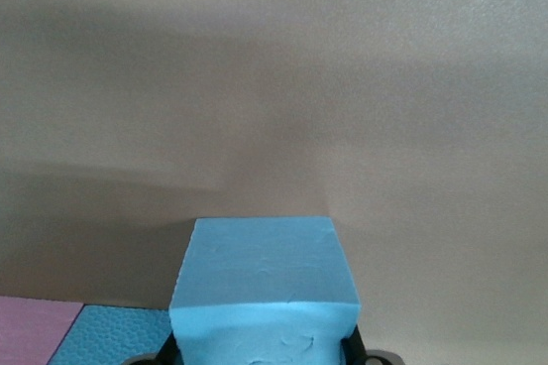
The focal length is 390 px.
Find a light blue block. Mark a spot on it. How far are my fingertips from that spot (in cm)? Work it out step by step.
Where the fingertips would meet: pixel (267, 328), depth ≈ 16.4 cm
Light blue block: pixel (265, 305), depth ≈ 12.3 cm
Ahead = object depth − fingertip depth = 12.3 − 16.4 = -4.1 cm
Right of the fingertips ≈ 0.2 cm
Down from the fingertips ≈ -2.2 cm
Distance = √(ahead² + right² + down²) = √((-4.1)² + 0.2² + (-2.2)²) = 4.7 cm
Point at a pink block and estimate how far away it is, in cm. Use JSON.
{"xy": [18, 331], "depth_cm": 17.5}
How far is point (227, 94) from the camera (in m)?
0.149
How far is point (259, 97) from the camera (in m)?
0.150
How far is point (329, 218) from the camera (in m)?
0.172
